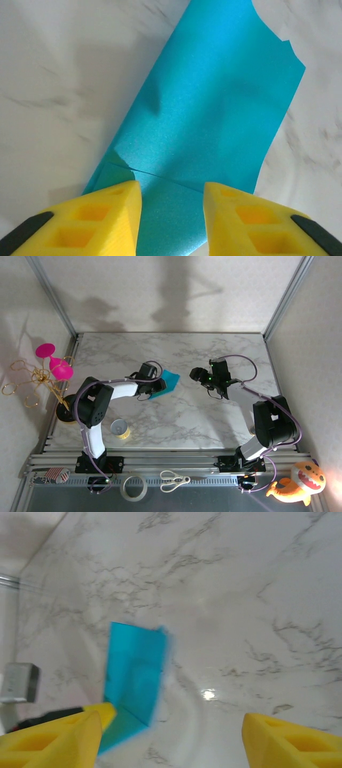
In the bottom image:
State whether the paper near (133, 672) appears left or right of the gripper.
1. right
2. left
2.
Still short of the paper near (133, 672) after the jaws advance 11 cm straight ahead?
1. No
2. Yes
2.
